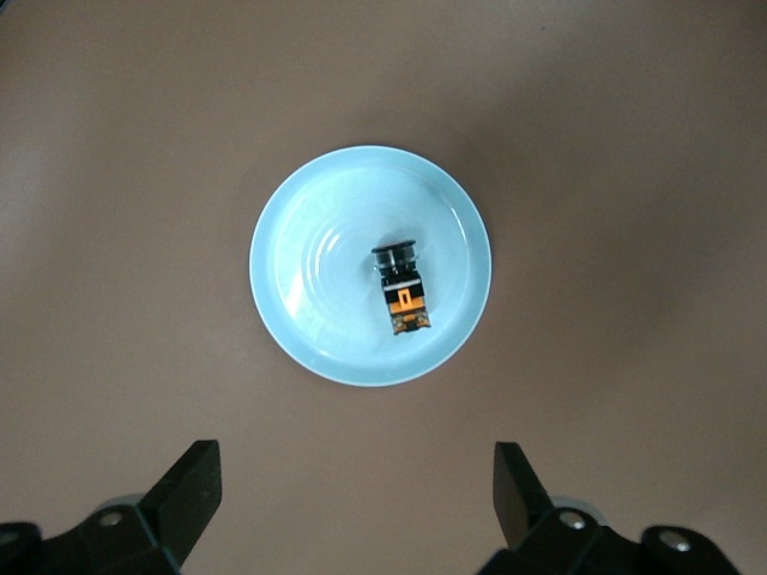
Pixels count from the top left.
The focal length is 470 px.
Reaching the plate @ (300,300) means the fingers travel 6 centimeters left, 4 centimeters up and 21 centimeters forward.
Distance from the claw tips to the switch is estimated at 19 centimeters.
